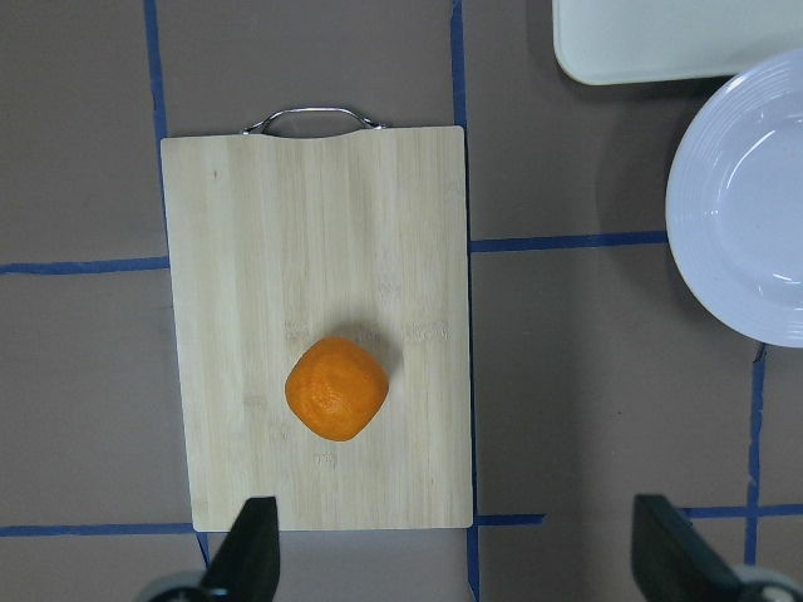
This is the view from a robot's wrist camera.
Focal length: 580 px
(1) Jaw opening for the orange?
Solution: 6.9 cm
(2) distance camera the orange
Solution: 41.6 cm
